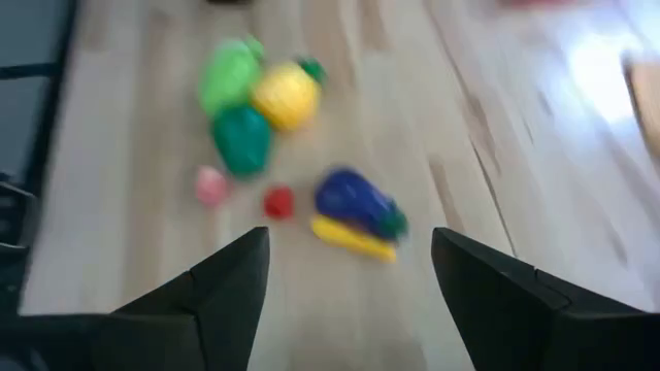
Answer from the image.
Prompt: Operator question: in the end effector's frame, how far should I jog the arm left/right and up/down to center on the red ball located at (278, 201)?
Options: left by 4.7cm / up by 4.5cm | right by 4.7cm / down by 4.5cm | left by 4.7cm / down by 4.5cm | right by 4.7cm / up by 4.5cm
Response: left by 4.7cm / down by 4.5cm

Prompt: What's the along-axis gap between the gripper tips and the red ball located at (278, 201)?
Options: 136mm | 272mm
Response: 136mm

